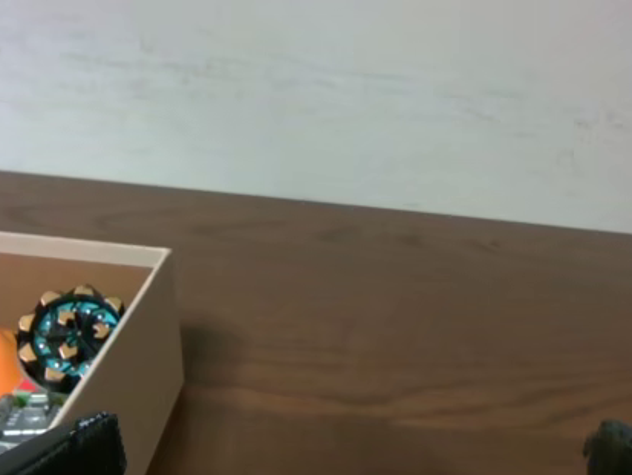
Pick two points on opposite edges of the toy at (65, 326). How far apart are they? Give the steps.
Real size ≈ 4.8 cm
Opposite edges: (32, 378), (91, 287)
Size in pixels = √((91 − 32)² + (378 − 287)²) = 108 px
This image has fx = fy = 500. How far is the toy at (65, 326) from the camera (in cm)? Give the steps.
Depth = focal length × real size ÷ size in pixels = 500 × 4.8 ÷ 108 = 22.2 cm
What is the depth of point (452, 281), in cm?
47.4
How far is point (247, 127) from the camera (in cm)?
56.8
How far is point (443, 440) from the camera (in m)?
0.31
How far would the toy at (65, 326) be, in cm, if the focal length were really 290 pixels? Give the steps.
Depth = focal length × real size ÷ size in pixels = 290 × 4.8 ÷ 108 = 12.9 cm
